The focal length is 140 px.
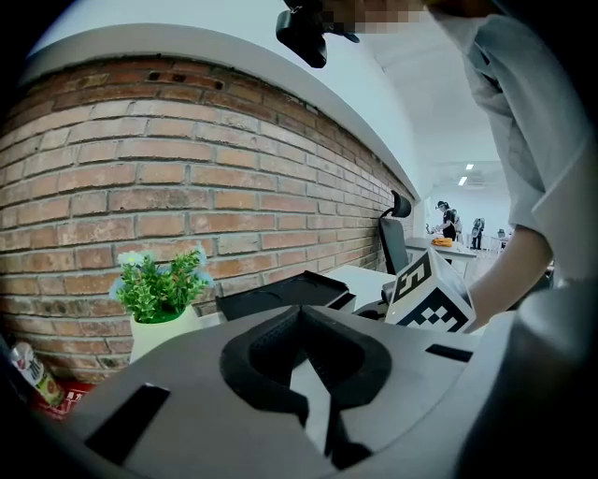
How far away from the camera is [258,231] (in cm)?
40.8

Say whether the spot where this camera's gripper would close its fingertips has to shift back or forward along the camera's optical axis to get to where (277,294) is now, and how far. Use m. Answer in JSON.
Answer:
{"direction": "forward", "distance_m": 0.176}

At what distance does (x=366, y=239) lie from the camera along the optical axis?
89.4 cm

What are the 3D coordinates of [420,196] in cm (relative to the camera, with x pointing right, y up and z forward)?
(243.7, 83.7, 222.5)

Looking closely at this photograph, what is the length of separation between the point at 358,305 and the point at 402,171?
4.424 feet

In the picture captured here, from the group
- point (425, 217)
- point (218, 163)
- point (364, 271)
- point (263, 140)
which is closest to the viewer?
point (218, 163)

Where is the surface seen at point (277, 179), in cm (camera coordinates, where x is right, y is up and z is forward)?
(-6.6, 19.4, 43.3)

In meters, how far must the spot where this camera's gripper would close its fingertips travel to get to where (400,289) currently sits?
0.109

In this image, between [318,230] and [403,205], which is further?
[403,205]

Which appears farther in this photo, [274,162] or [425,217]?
[425,217]

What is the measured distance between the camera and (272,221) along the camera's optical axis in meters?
0.434

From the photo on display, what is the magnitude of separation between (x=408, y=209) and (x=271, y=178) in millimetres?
1083

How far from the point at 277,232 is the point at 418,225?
10.718 ft

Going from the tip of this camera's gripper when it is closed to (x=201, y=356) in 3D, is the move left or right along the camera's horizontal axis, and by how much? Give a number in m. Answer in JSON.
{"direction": "left", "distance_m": 0.050}

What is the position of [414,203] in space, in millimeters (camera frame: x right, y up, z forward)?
(2396, 734, 2388)

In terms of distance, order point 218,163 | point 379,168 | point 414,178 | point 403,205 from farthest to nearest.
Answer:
point 414,178, point 379,168, point 403,205, point 218,163

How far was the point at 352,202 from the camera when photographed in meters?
0.740

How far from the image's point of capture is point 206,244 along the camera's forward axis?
1.047 ft

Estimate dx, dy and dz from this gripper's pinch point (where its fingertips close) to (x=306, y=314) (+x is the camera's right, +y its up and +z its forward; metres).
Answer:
(-0.002, -0.003, -0.012)

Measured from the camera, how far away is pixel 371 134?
613 mm

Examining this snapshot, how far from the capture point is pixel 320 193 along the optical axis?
564mm

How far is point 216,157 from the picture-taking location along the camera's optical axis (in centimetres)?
30.9

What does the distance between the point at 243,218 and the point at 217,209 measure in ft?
0.245

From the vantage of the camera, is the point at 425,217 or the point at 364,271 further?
the point at 425,217

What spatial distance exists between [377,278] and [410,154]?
5.804 ft

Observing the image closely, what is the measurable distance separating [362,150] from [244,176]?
81.3 centimetres

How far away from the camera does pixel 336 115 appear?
1.652 feet
